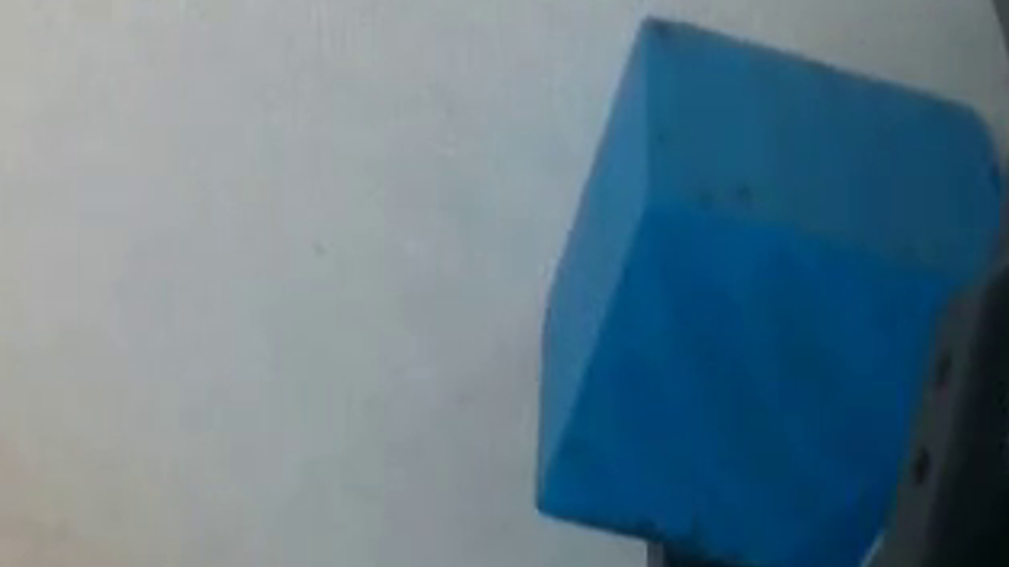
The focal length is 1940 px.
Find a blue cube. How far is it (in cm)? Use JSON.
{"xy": [760, 302], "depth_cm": 22.8}
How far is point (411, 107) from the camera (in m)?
0.266
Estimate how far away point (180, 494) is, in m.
0.306
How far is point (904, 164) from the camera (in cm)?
24.3
